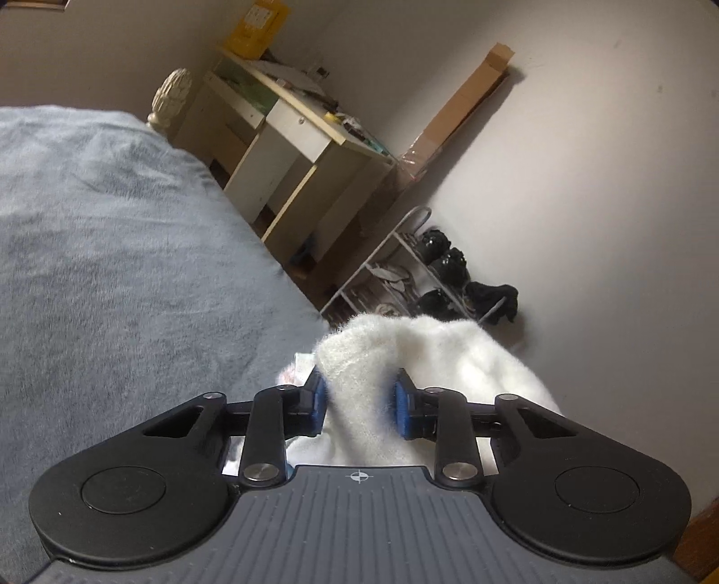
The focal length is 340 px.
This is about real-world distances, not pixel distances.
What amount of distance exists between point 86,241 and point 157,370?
187 millimetres

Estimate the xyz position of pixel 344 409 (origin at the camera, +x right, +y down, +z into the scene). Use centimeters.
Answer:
(-0.6, 4.3, 12.2)

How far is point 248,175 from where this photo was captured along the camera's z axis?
1179 mm

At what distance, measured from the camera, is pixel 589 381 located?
1.35m

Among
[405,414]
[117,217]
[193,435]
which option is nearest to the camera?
[193,435]

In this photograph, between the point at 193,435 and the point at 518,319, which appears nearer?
the point at 193,435

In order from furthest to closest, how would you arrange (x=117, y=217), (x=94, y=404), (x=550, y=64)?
1. (x=550, y=64)
2. (x=117, y=217)
3. (x=94, y=404)

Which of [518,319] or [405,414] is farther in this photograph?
[518,319]

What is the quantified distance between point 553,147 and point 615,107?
1.307 ft

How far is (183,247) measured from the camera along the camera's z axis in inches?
16.22

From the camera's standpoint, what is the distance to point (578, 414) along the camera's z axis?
4.654 ft

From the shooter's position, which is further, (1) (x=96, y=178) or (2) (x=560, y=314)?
(2) (x=560, y=314)

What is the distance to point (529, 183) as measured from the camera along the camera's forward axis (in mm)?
1239

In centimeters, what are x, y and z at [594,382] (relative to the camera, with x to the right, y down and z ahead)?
(116.1, 43.5, 134.3)

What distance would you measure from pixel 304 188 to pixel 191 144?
2.350 ft

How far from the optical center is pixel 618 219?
112.9cm

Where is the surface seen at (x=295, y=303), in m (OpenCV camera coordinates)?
(-0.101, 0.011, 0.509)

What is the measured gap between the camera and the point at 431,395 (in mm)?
105

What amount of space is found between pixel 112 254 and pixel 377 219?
116.5 centimetres

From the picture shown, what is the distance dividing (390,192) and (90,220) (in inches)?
46.75

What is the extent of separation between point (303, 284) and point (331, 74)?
3.320ft

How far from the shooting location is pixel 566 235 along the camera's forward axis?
1.24 meters

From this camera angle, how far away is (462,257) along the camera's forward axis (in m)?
1.25
